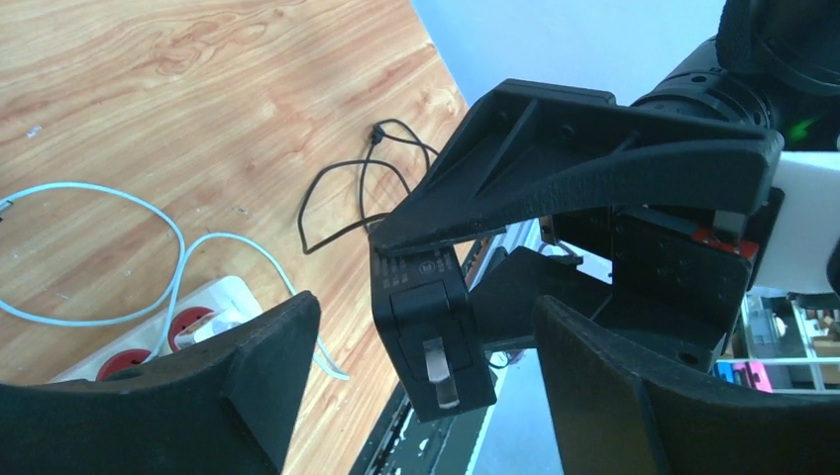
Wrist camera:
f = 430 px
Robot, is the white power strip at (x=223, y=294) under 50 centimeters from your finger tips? Yes
